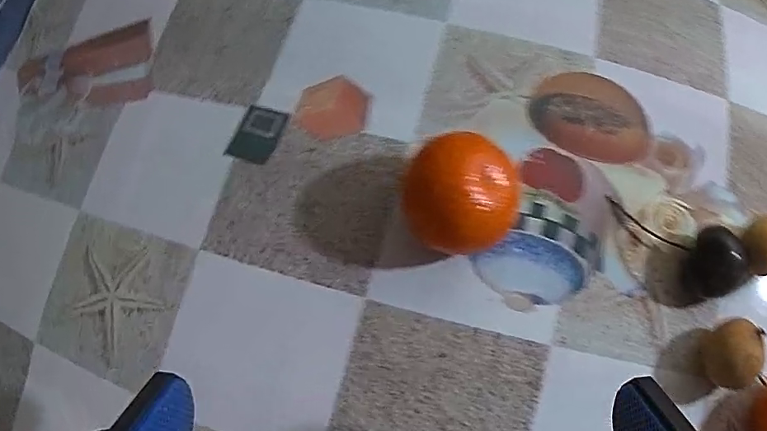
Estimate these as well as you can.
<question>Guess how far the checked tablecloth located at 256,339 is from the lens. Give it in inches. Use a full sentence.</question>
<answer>Along the camera's viewing axis, the checked tablecloth is 6.8 in out.</answer>
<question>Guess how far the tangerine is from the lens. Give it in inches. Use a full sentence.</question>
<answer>Along the camera's viewing axis, the tangerine is 6.0 in out.</answer>
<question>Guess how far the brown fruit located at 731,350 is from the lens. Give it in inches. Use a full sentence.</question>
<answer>Along the camera's viewing axis, the brown fruit located at 731,350 is 5.6 in out.</answer>
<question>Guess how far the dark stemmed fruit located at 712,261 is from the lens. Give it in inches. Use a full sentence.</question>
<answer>Along the camera's viewing axis, the dark stemmed fruit located at 712,261 is 6.2 in out.</answer>
